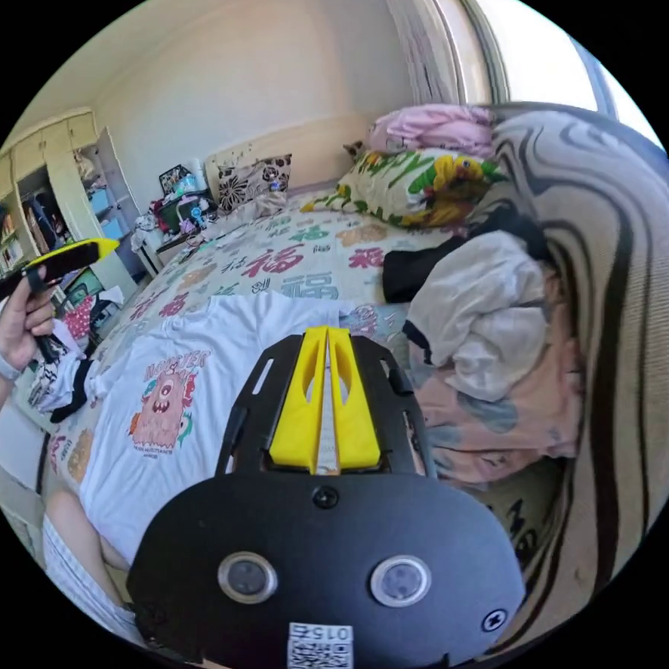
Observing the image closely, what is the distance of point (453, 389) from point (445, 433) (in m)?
0.047

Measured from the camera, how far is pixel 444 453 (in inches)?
7.34

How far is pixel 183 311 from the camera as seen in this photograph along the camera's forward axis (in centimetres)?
55.5

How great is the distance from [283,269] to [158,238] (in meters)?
1.910

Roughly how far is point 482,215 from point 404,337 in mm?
504

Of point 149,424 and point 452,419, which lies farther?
point 149,424

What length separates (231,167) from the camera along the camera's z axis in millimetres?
1305

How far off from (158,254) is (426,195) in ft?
7.078

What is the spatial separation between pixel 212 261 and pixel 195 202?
116.0 cm

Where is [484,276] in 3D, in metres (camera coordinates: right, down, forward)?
(0.152, -0.058, 0.180)

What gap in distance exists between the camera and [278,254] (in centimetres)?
66.4

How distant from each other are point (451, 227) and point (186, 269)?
1.122 meters

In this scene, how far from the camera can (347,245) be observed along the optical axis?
2.030 ft

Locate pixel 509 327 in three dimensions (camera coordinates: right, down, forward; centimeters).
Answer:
(15.9, -0.7, 15.5)

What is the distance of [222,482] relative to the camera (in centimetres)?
4.4

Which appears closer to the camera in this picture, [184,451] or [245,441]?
[245,441]

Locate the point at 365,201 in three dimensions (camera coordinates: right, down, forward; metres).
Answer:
(0.136, -0.584, 0.822)

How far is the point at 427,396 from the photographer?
0.741ft

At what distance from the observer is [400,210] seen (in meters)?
0.587

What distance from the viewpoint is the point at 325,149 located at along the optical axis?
4.292ft

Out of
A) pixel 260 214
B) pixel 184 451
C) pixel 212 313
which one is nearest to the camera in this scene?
pixel 184 451

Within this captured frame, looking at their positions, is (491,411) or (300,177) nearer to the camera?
(491,411)

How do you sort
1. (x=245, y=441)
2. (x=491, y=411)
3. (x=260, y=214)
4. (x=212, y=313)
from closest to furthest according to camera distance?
(x=245, y=441) → (x=491, y=411) → (x=212, y=313) → (x=260, y=214)
